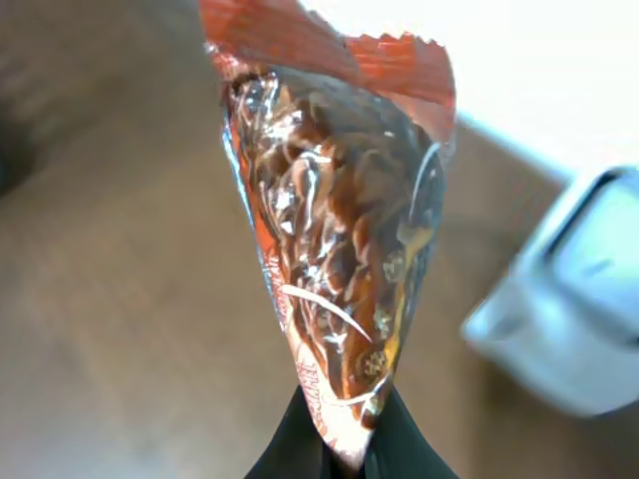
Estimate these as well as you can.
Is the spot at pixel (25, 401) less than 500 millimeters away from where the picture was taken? yes
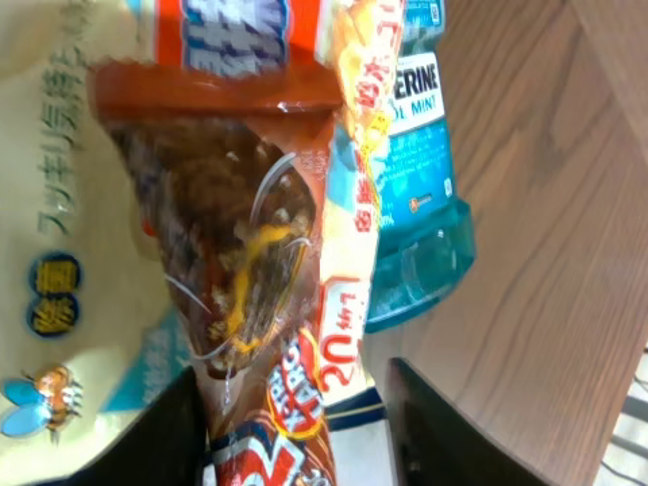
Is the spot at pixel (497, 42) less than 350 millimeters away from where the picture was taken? yes
